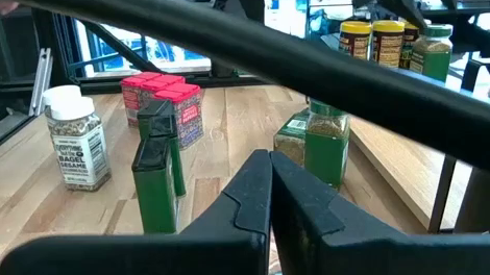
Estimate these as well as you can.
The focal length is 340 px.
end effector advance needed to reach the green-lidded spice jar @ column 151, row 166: 100mm
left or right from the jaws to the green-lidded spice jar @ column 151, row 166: left
